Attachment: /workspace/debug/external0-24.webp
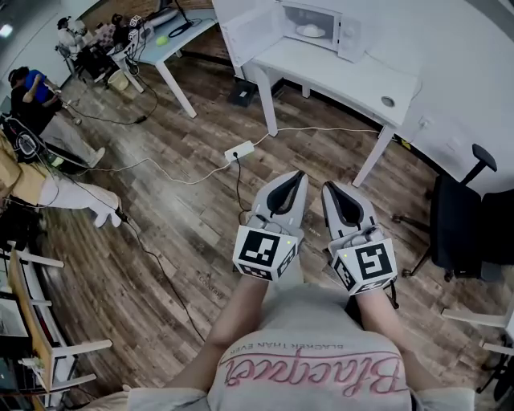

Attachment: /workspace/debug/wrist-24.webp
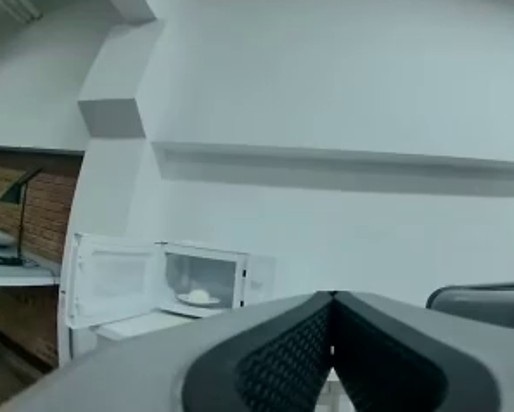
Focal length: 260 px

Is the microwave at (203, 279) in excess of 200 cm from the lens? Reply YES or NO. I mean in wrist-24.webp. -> NO
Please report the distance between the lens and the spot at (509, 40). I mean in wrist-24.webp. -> 93.3 cm
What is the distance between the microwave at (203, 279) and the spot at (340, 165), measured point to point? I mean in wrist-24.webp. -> 85.0 cm
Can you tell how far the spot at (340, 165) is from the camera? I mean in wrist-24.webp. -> 124.9 cm
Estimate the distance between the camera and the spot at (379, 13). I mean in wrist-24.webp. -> 117.8 cm
